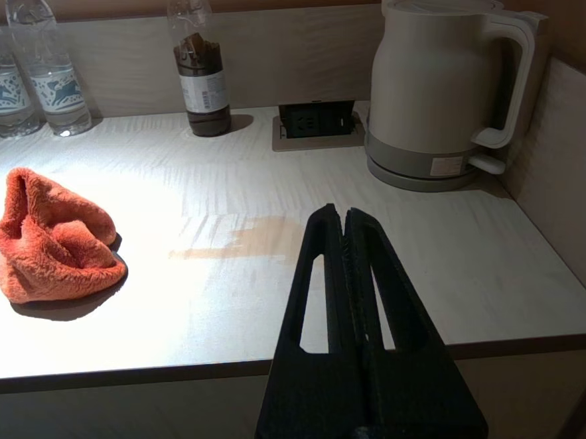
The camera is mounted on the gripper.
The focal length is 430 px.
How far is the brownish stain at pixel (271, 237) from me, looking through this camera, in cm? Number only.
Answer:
44.6
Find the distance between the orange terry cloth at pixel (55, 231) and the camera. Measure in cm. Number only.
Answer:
36.9
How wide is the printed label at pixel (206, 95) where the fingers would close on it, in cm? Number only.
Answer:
6.1
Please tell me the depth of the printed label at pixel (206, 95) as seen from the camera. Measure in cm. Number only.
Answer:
60.9
